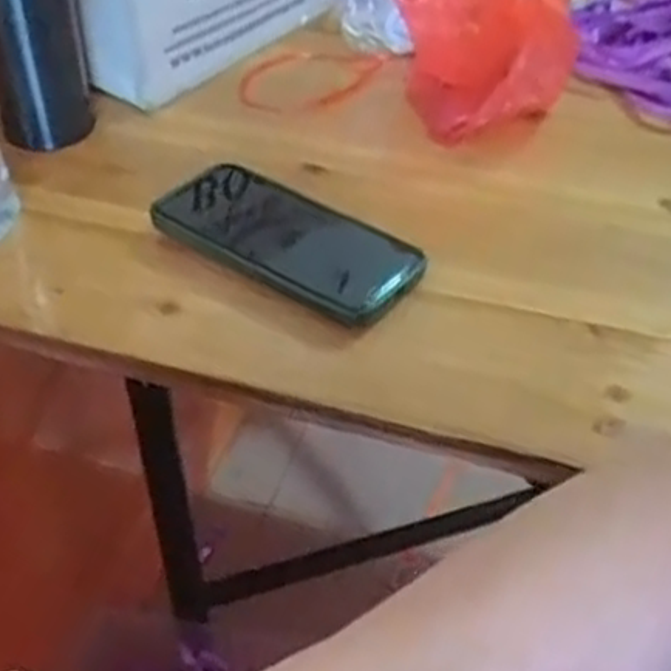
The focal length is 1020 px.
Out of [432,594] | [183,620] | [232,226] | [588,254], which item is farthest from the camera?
[183,620]

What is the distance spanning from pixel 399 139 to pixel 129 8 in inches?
8.43

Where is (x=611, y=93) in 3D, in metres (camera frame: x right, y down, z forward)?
(0.209, -0.184, 0.774)

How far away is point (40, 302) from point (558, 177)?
1.149 feet

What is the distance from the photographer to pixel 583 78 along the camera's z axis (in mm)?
787

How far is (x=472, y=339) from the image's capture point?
0.566 meters

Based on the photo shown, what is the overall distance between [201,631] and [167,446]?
27.3 cm

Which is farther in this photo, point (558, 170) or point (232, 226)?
point (232, 226)

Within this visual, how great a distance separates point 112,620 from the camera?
3.750ft

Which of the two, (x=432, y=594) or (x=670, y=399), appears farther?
(x=670, y=399)

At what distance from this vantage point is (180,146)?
2.369ft

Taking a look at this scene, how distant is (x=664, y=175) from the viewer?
69.3 cm

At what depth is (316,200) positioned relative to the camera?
65.6cm

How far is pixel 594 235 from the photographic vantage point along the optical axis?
2.135ft

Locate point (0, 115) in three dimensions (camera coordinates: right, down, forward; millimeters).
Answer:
(-238, -157, 729)

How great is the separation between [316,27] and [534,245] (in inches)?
13.72

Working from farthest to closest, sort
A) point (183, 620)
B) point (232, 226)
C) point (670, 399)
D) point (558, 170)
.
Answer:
point (183, 620)
point (232, 226)
point (558, 170)
point (670, 399)

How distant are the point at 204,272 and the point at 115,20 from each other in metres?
0.227

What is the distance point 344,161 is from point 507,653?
0.452 metres

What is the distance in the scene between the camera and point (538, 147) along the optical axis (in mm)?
718

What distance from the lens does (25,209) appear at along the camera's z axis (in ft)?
2.216

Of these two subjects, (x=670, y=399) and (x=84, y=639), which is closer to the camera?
(x=670, y=399)

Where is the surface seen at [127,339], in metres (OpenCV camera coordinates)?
(-0.117, 0.002, 0.579)
